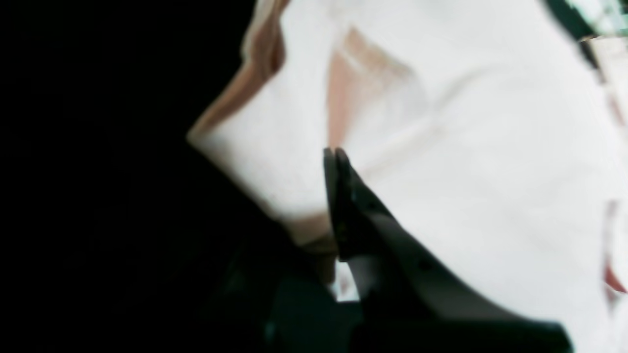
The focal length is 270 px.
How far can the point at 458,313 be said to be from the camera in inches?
2.06

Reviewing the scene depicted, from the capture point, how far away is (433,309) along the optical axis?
2.10 inches
